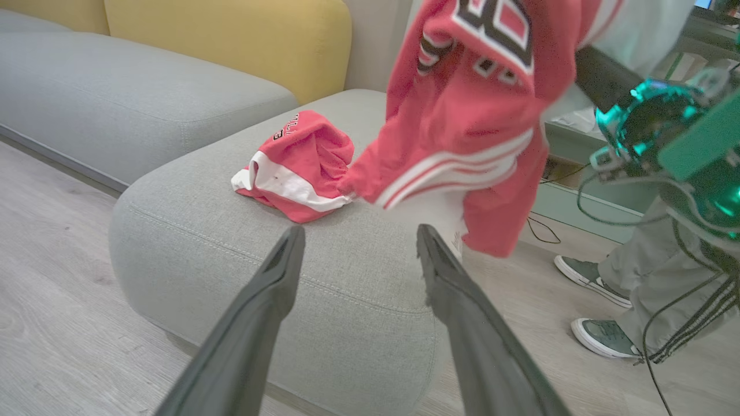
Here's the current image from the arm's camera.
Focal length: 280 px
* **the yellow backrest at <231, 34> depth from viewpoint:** 112.5 cm.
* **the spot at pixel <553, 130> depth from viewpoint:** 130.9 cm.
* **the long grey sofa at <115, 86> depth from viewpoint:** 73.2 cm.
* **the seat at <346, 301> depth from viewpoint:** 35.2 cm.
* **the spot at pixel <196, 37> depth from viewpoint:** 118.3 cm.
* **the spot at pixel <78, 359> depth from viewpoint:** 49.8 cm.
